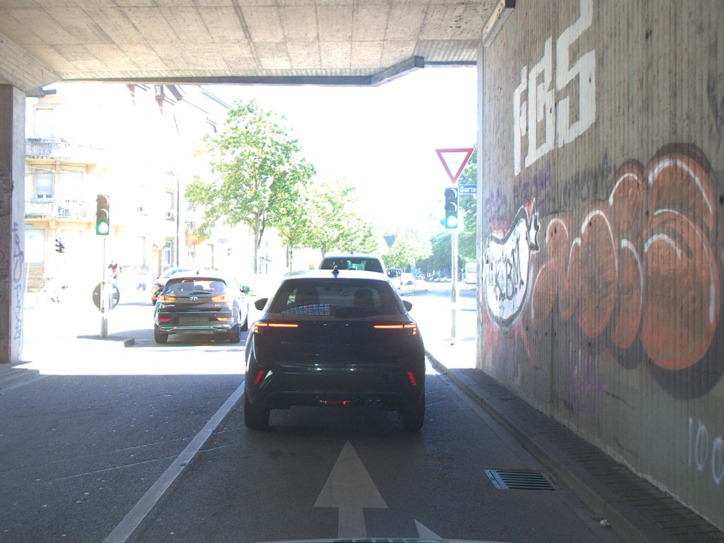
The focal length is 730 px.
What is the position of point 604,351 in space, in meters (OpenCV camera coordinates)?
(2.05, 0.64, 6.19)

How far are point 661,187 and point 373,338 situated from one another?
2692mm

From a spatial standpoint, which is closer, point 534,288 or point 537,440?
point 537,440

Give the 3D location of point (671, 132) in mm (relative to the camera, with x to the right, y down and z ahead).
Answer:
(2094, -900, 4974)

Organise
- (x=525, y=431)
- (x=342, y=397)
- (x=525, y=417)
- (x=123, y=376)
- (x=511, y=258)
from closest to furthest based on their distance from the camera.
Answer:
(x=342, y=397) → (x=525, y=431) → (x=525, y=417) → (x=511, y=258) → (x=123, y=376)

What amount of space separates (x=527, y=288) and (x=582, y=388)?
2.13 metres

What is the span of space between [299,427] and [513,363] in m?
3.81

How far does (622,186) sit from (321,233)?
197 ft

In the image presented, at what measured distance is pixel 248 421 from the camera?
6.72 m

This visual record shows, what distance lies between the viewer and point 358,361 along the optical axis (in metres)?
6.48

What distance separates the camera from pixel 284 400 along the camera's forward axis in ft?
21.1

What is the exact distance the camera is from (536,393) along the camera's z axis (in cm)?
821

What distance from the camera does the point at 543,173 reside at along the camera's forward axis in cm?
803

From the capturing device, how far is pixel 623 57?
580cm

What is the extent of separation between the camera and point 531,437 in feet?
22.4

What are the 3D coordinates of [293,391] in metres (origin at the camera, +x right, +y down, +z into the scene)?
(-0.61, 1.02, 6.53)

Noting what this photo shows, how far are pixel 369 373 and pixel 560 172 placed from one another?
9.18 feet

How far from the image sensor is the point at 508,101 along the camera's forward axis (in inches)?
380

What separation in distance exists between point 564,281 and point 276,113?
5033cm

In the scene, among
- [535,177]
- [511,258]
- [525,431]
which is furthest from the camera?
[511,258]

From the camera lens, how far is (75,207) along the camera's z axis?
143ft

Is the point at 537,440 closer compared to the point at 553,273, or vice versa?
the point at 537,440

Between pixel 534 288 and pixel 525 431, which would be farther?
pixel 534 288
